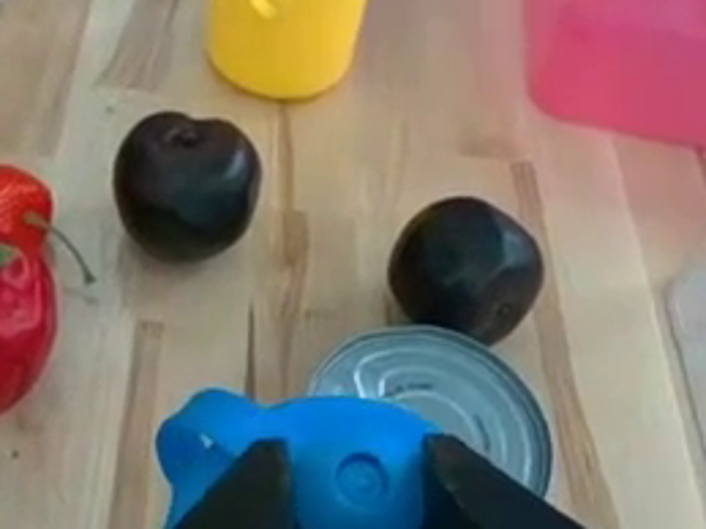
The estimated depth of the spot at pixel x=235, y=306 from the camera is 0.351 m.
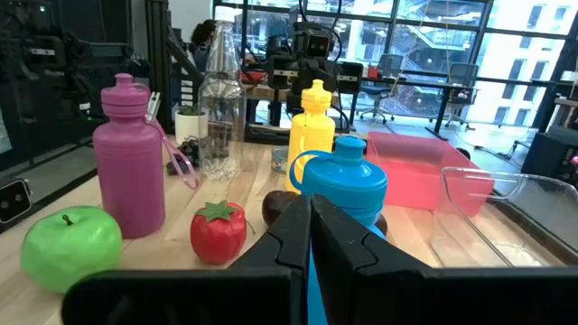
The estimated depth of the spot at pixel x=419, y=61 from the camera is 4.678 m.
